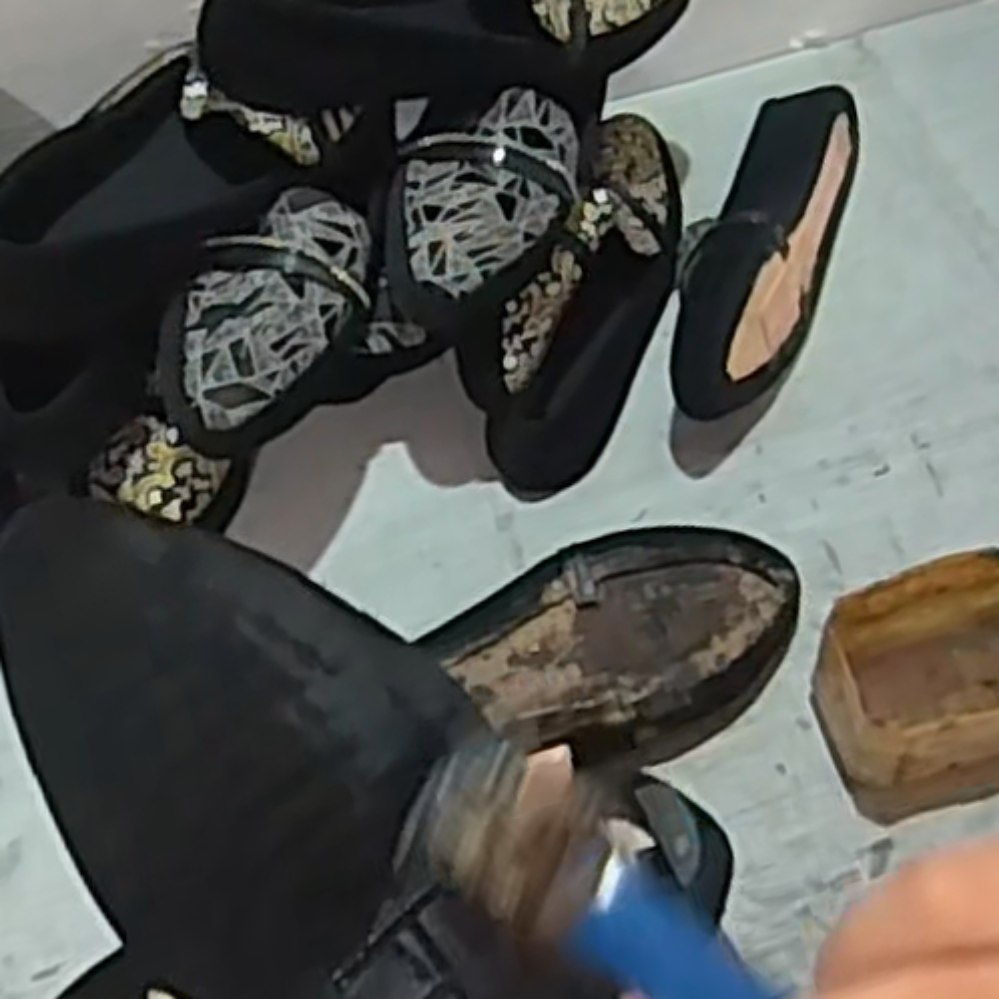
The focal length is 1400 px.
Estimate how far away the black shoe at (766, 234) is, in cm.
77.0
